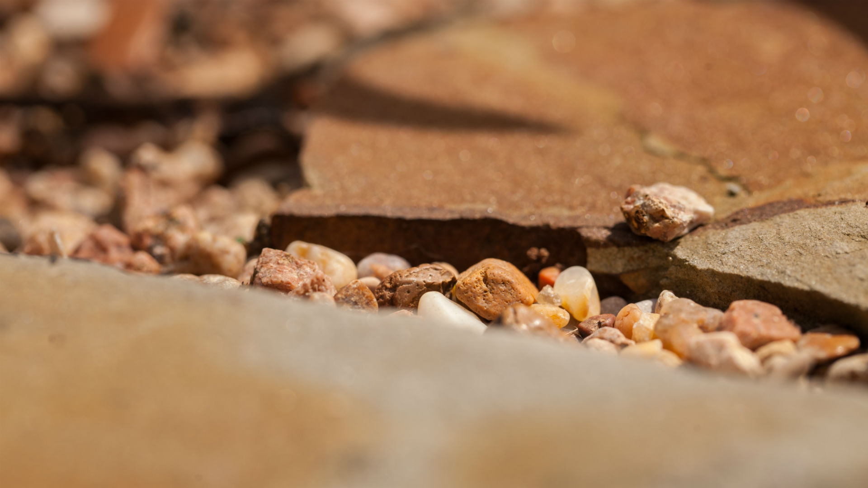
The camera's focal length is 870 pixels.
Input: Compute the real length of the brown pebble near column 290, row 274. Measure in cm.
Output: My estimate is 1.3 cm.
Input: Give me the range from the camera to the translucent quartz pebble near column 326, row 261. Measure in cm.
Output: Roughly 14.8 cm from the viewpoint.
